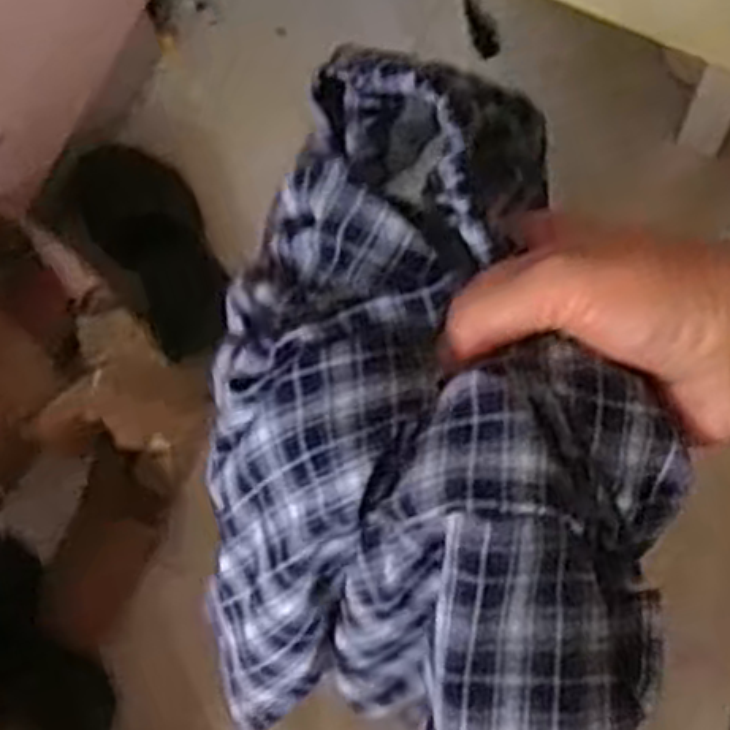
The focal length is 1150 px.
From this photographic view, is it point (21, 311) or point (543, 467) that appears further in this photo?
point (21, 311)

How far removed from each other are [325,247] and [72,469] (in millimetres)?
1159

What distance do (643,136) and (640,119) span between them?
2.4 centimetres

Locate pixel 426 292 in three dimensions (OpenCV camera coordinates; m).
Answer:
(0.019, -0.022, 0.346)

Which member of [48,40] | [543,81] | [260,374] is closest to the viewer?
[260,374]

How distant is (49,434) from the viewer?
1.20 meters

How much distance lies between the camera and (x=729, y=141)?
1381 mm

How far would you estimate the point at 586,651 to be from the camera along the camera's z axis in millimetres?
326

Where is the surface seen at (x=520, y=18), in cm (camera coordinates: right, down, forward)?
(19.3, -43.0, 143.0)

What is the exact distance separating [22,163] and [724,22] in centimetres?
69.4

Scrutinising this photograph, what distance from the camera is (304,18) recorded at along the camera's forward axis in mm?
1456

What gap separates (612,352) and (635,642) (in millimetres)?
87

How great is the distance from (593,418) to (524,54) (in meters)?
1.20

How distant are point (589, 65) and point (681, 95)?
0.399 ft

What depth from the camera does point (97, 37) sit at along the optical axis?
122.2 cm

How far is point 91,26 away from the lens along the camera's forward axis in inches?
47.03

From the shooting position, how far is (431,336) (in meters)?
0.35

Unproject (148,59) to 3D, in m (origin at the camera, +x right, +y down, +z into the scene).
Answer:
(-0.270, -0.382, 1.467)

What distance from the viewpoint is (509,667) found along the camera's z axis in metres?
0.32

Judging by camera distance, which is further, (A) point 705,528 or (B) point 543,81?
(B) point 543,81

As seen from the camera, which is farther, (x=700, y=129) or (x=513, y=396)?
(x=700, y=129)

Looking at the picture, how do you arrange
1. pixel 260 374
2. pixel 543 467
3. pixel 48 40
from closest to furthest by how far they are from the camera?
1. pixel 543 467
2. pixel 260 374
3. pixel 48 40

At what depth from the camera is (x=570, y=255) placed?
1.085 feet
